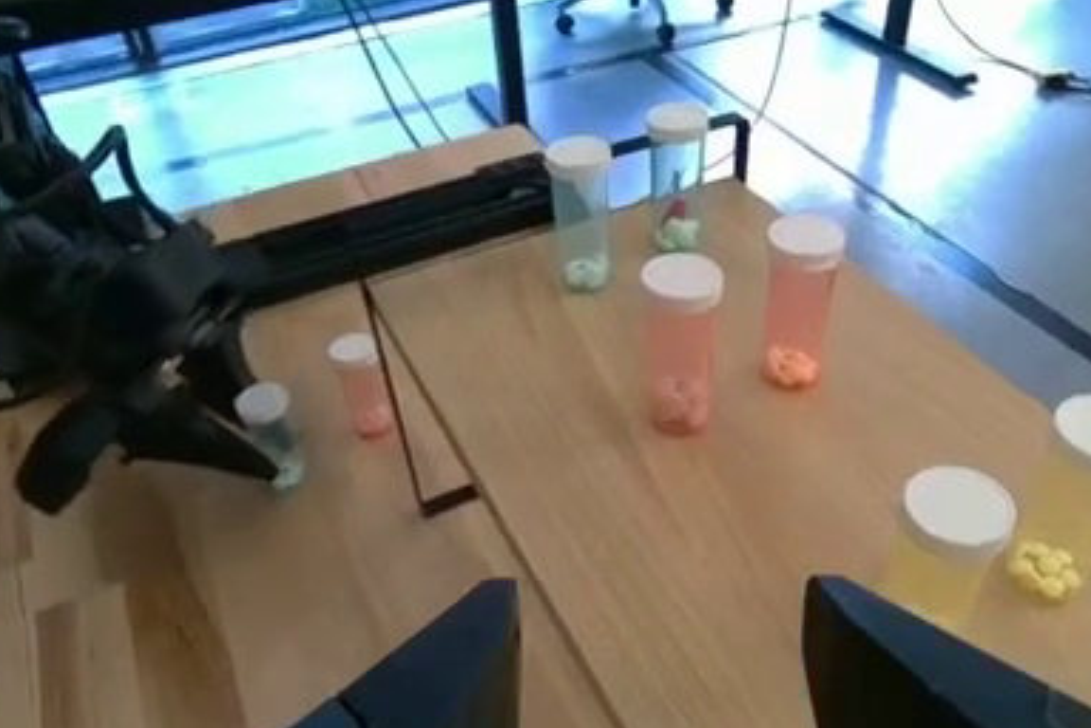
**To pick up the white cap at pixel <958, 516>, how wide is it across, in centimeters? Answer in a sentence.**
It measures about 2.6 cm.

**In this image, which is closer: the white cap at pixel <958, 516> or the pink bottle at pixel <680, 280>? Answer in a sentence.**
I'd say the white cap.

